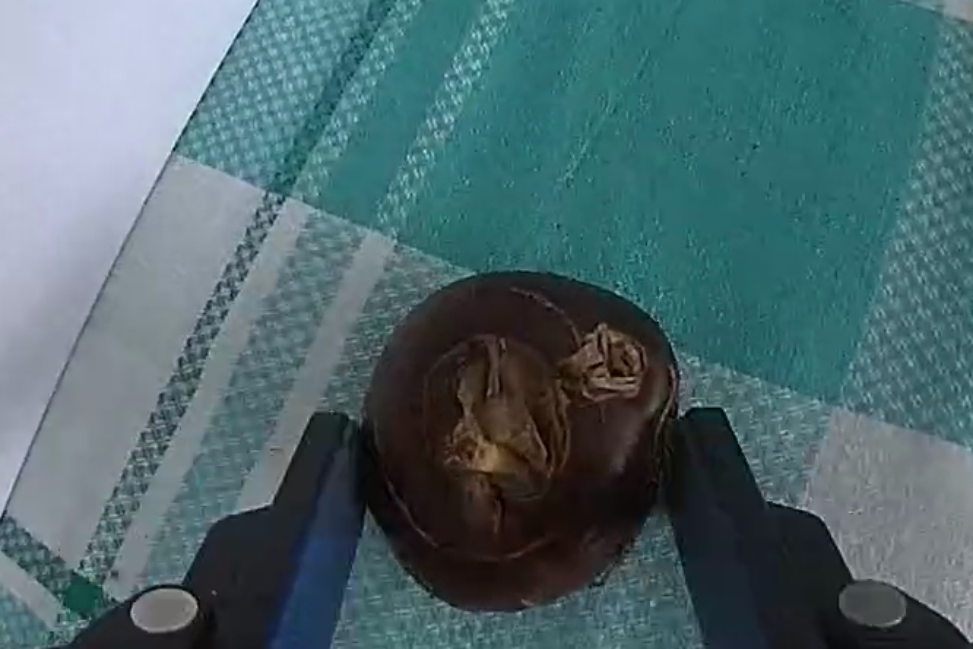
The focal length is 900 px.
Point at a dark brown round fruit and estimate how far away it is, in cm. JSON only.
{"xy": [517, 395], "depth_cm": 10.6}
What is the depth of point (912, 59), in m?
0.136
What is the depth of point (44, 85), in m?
0.124
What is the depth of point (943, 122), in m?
0.131
